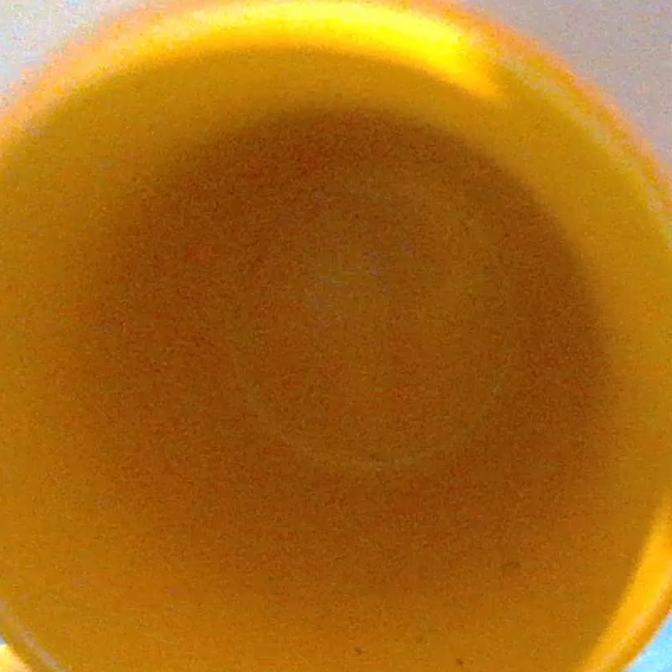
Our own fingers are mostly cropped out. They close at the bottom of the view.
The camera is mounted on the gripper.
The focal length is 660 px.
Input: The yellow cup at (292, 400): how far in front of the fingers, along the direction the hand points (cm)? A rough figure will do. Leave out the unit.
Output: 6
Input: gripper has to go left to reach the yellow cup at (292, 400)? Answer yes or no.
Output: yes
